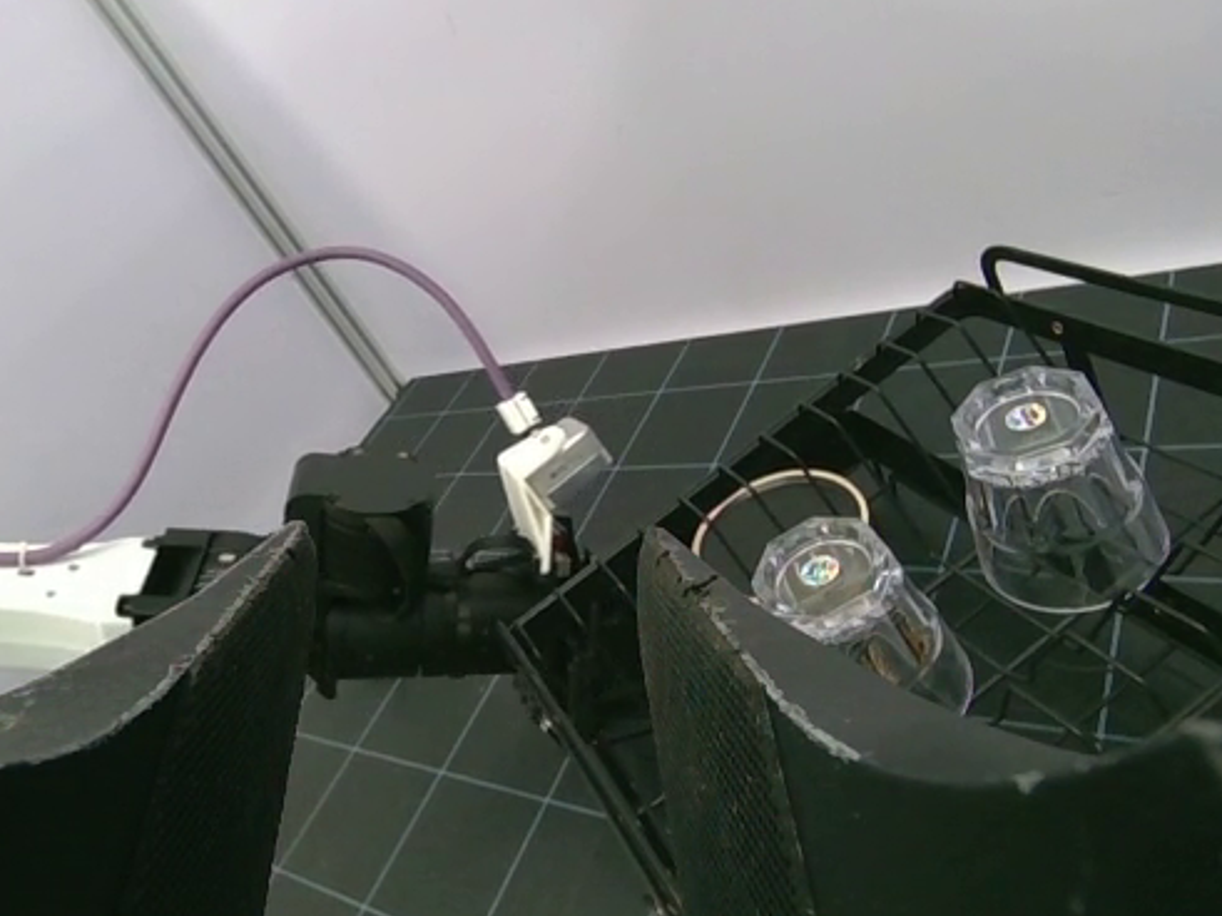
(1) Counting pixel columns from the left edge, does the dish rack at pixel <1188, 648> come after the middle column?
Solution: Yes
(2) Turn this picture through a half turn: is the dish rack at pixel <1188, 648> then on the left or right of it?
Solution: Left
(3) Facing the lens head-on, would the cup be off to your left or right?
Solution: Left
(4) Would nudging the camera leftward bring the cup closer to the middle of the view?
Solution: No
